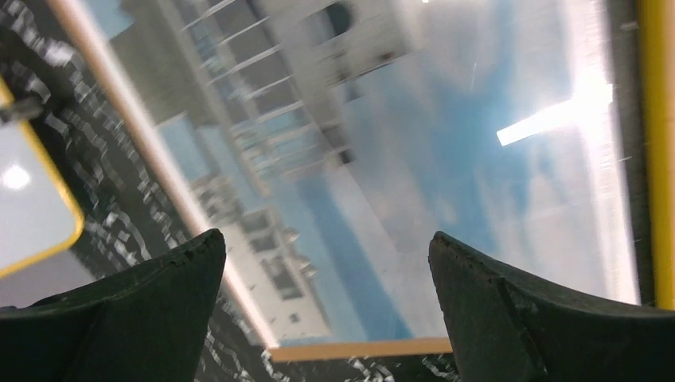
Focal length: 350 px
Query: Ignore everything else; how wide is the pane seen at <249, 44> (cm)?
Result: Measured across, the pane seen at <249, 44> comes to 1.5 centimeters.
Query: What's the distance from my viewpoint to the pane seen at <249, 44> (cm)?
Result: The distance between the lens and the pane seen at <249, 44> is 21.5 centimeters.
